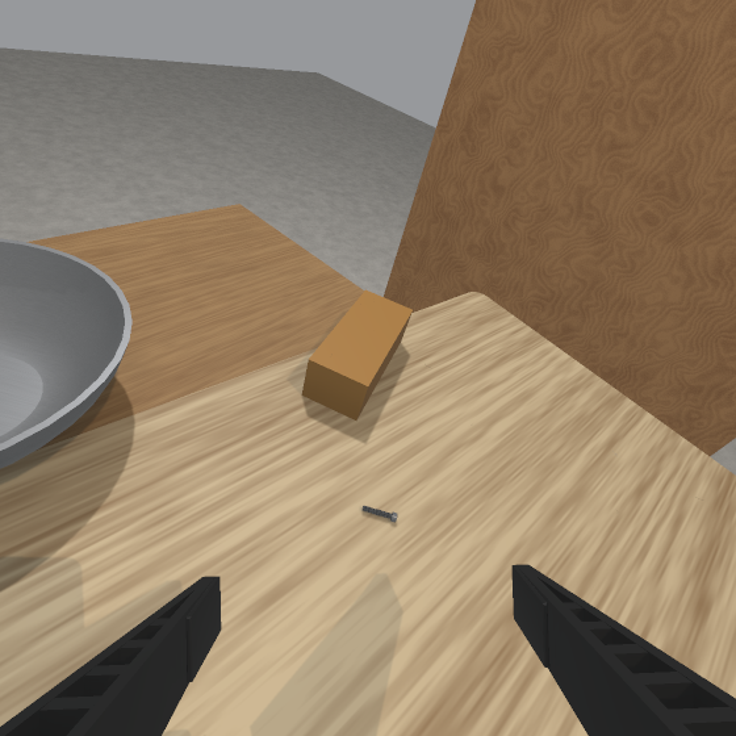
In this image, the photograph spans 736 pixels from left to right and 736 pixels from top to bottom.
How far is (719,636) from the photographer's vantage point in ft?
0.686

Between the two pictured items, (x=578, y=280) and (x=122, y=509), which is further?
(x=578, y=280)

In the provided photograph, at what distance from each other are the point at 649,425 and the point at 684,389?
31.6cm

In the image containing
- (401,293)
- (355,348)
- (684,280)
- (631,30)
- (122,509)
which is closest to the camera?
(122,509)

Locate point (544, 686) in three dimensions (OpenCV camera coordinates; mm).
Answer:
(74, 133, 175)

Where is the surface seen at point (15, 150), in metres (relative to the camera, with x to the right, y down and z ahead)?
(-1.758, -1.083, 2.080)

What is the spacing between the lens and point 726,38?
409 millimetres

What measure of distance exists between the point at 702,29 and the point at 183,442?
604 mm

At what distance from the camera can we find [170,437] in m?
0.217

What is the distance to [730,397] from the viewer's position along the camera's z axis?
1.733 ft

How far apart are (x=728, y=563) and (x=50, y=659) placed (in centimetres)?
33.5

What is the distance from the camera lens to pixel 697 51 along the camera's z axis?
1.394ft

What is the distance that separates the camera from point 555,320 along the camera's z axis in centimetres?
63.0

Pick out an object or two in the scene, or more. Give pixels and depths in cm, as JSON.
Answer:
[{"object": "block", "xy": [355, 355], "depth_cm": 25.0}, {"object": "bolt", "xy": [380, 513], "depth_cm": 21.0}]

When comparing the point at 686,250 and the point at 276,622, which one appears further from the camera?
the point at 686,250

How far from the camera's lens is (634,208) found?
0.512m

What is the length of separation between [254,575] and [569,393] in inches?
10.27

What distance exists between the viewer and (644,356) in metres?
0.572
